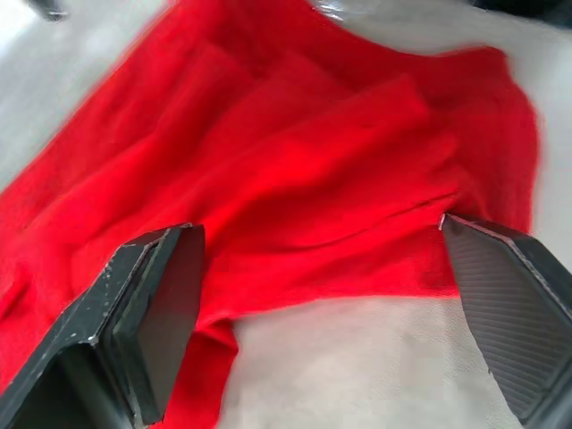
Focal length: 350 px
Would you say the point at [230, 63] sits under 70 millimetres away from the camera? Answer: Nope
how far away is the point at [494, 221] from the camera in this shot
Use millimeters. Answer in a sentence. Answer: In this image, the depth of the point at [494, 221] is roughly 95 millimetres.
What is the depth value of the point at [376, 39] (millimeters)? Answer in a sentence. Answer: The point at [376, 39] appears at a camera distance of 150 millimetres.
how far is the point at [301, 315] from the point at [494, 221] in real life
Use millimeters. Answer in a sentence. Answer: The Euclidean distance from the point at [494, 221] to the point at [301, 315] measures 62 millimetres.
